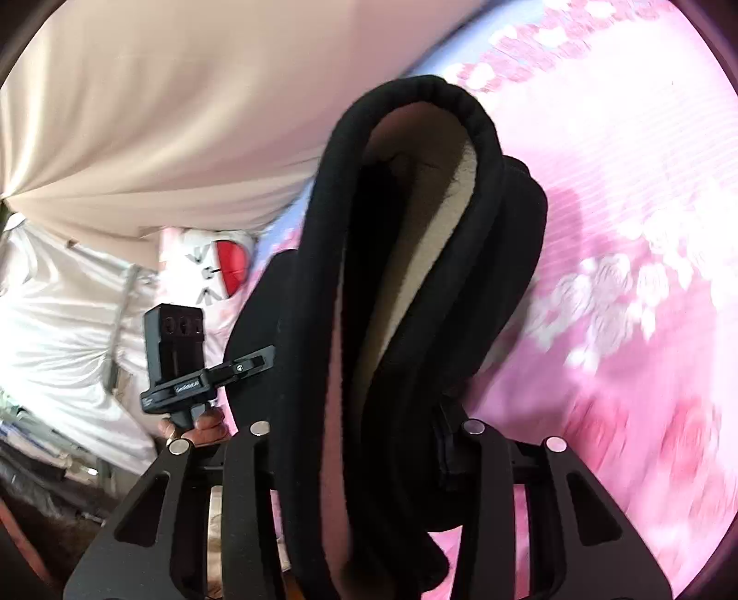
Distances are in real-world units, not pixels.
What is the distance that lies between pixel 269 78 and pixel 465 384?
41.5 centimetres

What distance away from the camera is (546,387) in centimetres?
11.2

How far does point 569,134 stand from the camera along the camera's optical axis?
0.429ft

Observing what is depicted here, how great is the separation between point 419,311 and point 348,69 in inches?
15.47

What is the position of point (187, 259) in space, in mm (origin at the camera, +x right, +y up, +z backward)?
(-552, 129, -742)

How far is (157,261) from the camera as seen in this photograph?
79.1cm

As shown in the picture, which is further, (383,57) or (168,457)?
(383,57)

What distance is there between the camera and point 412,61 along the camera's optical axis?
1.001ft

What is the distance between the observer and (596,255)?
0.108 meters

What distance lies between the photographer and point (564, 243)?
12.5cm

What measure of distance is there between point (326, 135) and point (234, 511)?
1.771 feet

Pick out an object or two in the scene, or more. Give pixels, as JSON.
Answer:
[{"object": "pants", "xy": [415, 286]}]

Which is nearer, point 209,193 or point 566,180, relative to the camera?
point 566,180

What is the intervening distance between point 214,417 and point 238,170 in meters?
0.485

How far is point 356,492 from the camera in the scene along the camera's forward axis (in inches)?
2.50

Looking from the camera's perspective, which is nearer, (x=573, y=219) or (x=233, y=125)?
(x=573, y=219)

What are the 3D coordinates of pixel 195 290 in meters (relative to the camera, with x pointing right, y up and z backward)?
(-0.527, 0.034, -0.765)

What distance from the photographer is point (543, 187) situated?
14.5 centimetres
